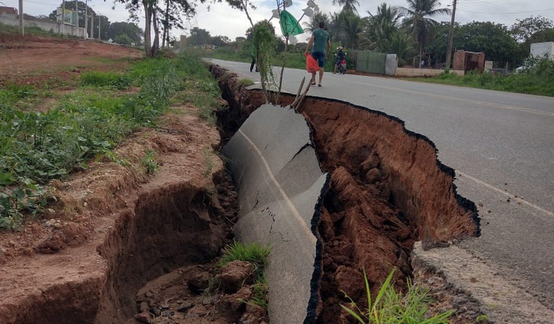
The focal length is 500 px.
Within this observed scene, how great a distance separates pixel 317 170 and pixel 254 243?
852 millimetres

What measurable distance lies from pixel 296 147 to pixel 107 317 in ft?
8.84

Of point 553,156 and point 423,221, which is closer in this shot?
point 423,221

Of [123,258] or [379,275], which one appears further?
[123,258]

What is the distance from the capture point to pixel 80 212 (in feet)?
11.3

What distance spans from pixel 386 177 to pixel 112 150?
2.67 m

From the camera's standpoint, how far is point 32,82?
9742mm

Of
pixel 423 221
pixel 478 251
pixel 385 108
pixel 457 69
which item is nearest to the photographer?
pixel 478 251

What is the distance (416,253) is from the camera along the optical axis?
2768mm

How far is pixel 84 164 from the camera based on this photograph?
13.5 feet

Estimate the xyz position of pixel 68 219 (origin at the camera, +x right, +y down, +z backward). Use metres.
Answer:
(-1.39, 0.38, -3.31)

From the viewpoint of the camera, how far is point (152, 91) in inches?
343

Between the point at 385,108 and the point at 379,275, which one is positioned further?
the point at 385,108

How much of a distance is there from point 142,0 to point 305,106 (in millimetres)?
15692

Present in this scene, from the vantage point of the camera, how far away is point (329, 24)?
51.4 m

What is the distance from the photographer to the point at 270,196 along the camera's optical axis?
494 cm

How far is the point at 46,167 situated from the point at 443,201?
3.09 meters

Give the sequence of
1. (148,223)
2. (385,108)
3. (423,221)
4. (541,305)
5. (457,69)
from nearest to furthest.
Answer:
(541,305)
(423,221)
(148,223)
(385,108)
(457,69)

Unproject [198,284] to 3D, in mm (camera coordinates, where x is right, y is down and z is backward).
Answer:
(-655, 1025, -4152)

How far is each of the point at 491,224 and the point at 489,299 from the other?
1.05 meters

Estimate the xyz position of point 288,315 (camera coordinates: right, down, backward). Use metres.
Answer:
(0.07, 0.89, -2.88)

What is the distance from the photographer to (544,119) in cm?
729

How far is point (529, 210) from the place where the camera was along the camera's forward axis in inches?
135
